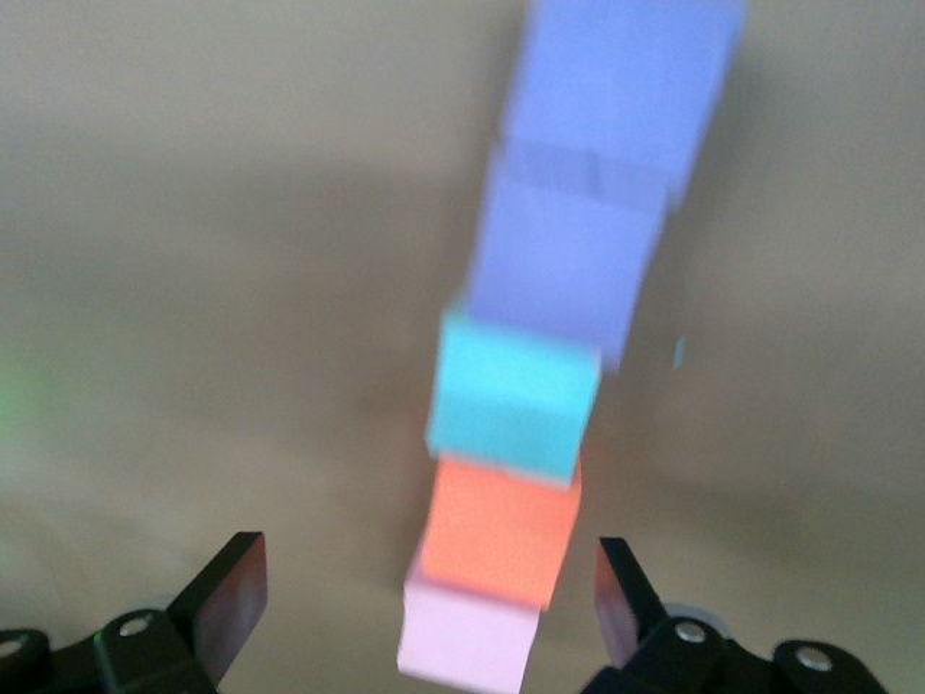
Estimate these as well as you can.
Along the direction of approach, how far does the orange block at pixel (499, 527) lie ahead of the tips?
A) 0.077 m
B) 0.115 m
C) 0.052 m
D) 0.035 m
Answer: A)
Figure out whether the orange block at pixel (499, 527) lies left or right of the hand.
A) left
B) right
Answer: B)
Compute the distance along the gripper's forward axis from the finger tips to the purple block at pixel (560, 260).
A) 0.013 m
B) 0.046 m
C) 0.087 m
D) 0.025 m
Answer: B)
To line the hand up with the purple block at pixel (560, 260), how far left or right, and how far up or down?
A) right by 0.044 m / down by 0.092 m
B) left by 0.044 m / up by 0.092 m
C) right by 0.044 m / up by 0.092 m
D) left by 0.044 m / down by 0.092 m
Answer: C)
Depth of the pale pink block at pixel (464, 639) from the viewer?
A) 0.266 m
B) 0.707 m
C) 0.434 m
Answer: A)
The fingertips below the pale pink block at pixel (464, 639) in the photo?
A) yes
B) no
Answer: B)
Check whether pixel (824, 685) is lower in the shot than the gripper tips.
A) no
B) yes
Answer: B)
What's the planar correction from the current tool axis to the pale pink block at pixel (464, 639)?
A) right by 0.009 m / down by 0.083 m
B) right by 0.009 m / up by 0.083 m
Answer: A)
